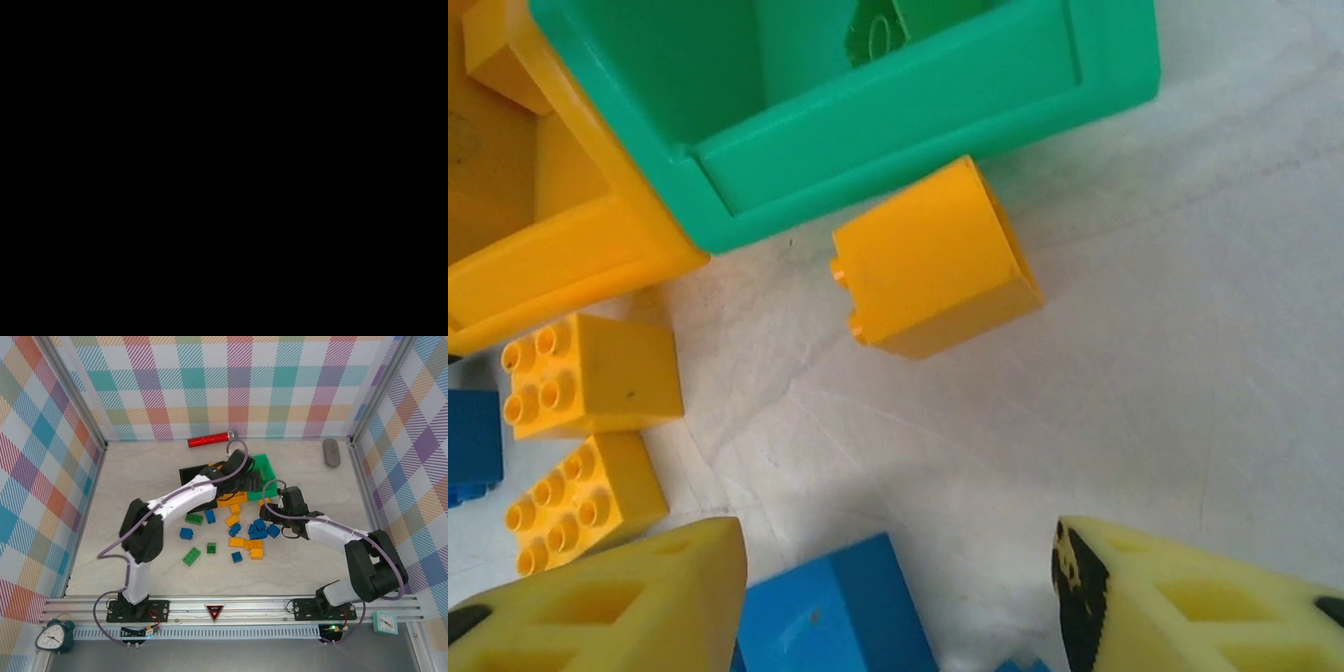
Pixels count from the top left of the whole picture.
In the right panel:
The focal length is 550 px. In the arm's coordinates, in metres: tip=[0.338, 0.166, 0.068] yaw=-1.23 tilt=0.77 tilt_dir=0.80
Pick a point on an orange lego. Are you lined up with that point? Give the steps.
Orange lego: pixel (931, 258)
Where the gripper would land, going straight down: (981, 513)
Gap right in the picture ≈ 0.000 m
Gap up in the picture ≈ 0.059 m
Picture right, in the arm's axes = (cos(yaw), sin(yaw)) = (cos(-1.23), sin(-1.23)) = (0.334, -0.942)
Picture up, in the arm's axes = (-sin(yaw), cos(yaw)) = (0.942, 0.334)
Move = gap right × picture right + gap up × picture up = 0.000 × (0.334, -0.942) + 0.059 × (0.942, 0.334) = (0.056, 0.020) m
Goal = tip + move = (0.338, 0.166) + (0.056, 0.020) = (0.394, 0.186) m
Length of the move = √(0.056² + 0.020²) = 0.059 m
Lined up (within 0.02 m)? 0.059 ≥ 0.02, so no
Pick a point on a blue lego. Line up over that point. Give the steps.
Blue lego: pixel (828, 616)
Where the gripper would land, going straight down: (981, 513)
Gap right in the picture ≈ -0.029 m
Gap up in the picture ≈ -0.021 m
Picture right, in the arm's axes = (cos(yaw), sin(yaw)) = (cos(-1.23), sin(-1.23)) = (0.334, -0.942)
Picture up, in the arm's axes = (-sin(yaw), cos(yaw)) = (0.942, 0.334)
Move = gap right × picture right + gap up × picture up = -0.029 × (0.334, -0.942) + (-0.021) × (0.942, 0.334) = (-0.029, 0.020) m
Goal = tip + move = (0.338, 0.166) + (-0.029, 0.020) = (0.309, 0.186) m
Length of the move = √((-0.029)² + 0.020²) = 0.035 m
Already lined up (within 0.02 m)? 0.035 ≥ 0.02, so no
